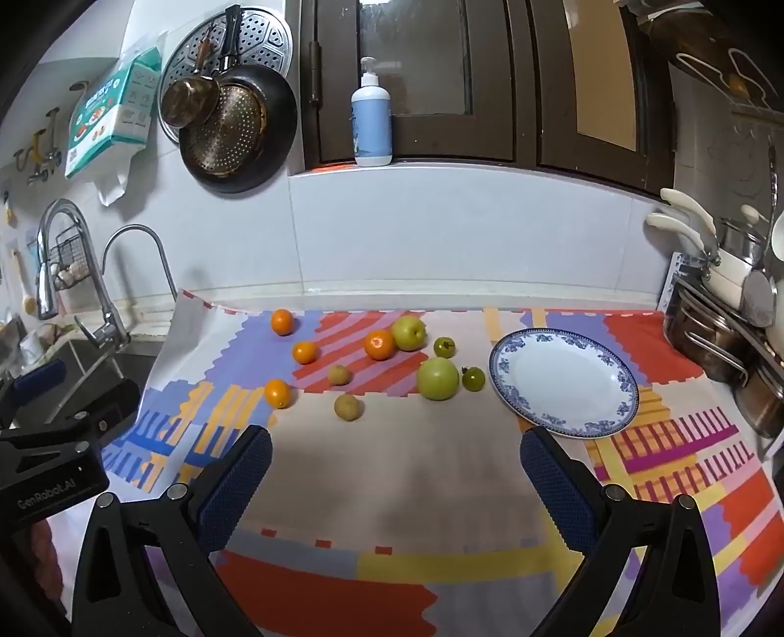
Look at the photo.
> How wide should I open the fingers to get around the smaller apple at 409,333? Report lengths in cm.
4.6 centimeters.
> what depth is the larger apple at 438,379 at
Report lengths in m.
0.327 meters.
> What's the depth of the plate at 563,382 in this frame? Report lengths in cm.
35.0 centimeters.
